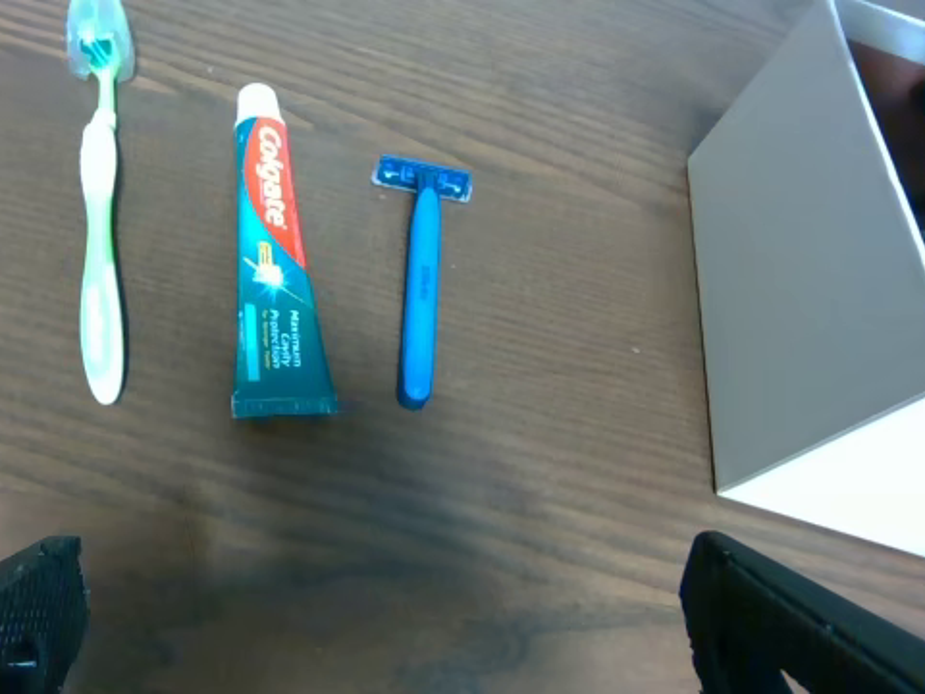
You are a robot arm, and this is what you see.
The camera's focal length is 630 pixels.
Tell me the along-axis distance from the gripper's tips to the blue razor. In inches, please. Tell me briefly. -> About 7.9 inches along the axis.
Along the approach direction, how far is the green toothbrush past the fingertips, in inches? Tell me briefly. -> I'd say 8.5 inches.
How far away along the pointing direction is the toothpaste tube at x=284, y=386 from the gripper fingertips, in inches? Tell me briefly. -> Close to 4.2 inches.
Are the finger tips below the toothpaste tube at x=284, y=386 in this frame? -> Yes.
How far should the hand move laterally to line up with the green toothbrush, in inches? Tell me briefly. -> 4.4 inches to the left.
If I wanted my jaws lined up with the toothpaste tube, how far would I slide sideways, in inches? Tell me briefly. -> 1.1 inches to the left.
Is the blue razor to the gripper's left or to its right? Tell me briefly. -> My answer: right.
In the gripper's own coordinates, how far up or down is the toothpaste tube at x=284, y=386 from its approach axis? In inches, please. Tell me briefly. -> It's 1.1 inches down.
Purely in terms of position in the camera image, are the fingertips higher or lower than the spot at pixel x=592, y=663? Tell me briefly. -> The fingertips are higher in the camera image.
